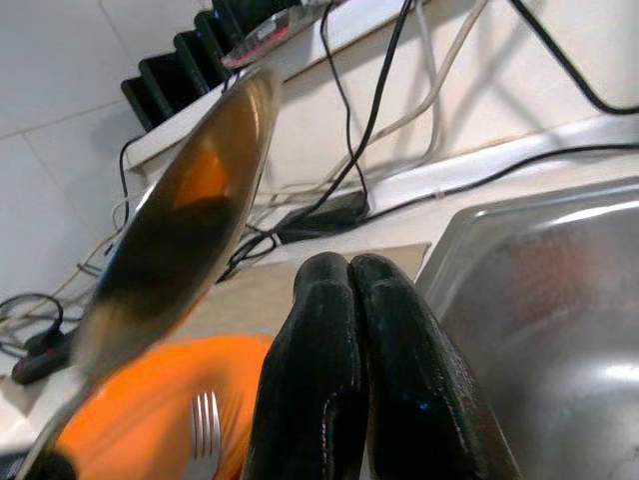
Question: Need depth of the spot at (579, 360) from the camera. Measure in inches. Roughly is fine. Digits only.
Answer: 14

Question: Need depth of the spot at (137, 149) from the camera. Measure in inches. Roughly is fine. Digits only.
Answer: 31

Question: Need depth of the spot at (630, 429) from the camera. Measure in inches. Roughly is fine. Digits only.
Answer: 13

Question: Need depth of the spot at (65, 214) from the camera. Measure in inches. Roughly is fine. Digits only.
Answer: 30

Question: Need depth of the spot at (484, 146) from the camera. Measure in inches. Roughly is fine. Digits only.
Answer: 18

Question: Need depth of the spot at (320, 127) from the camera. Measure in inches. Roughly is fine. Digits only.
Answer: 21

